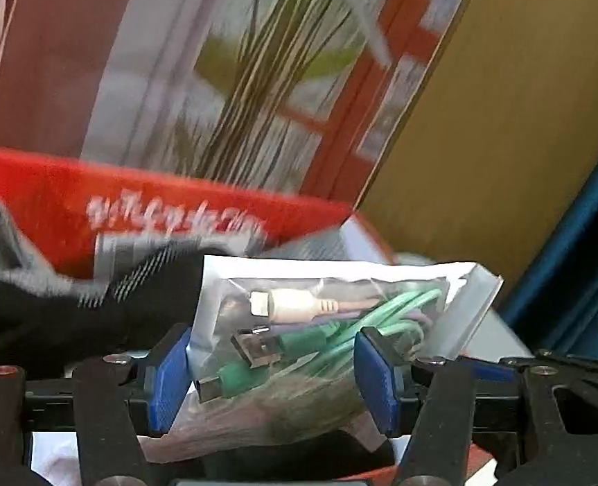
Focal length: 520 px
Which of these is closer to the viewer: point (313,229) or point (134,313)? point (134,313)
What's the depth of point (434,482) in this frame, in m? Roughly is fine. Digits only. 0.06
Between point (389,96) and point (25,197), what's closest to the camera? point (25,197)
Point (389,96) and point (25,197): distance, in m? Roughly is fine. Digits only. 0.49
